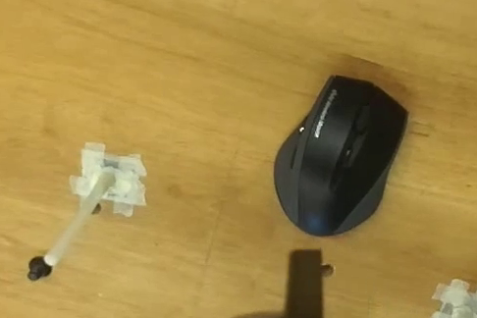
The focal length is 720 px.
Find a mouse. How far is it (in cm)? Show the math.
Position in the image: (332, 162)
Edges: (295, 224), (387, 94)
Size in the image = √((387 − 295)² + (224 − 94)²) = 159 px
True size ≈ 9.7 cm
Distance from the camera = focal length × true size ÷ size in the image = 720 × 9.7 ÷ 159 = 43.9 cm
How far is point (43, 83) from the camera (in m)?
0.439
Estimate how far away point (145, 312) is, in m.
0.497
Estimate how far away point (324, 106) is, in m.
0.417
